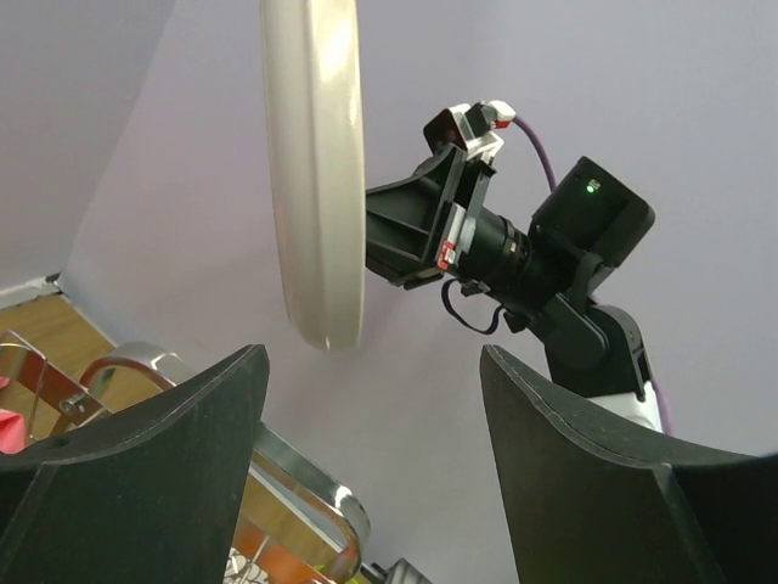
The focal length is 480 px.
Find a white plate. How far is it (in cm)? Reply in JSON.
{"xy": [309, 35], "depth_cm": 13.1}
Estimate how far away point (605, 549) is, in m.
0.07
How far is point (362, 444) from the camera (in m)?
0.73
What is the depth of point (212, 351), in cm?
75.8
